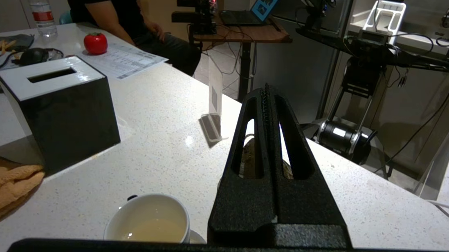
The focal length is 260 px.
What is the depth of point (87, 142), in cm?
49.4
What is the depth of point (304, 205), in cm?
7.2
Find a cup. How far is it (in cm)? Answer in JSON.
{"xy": [147, 219], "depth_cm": 31.8}
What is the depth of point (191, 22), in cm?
137.4
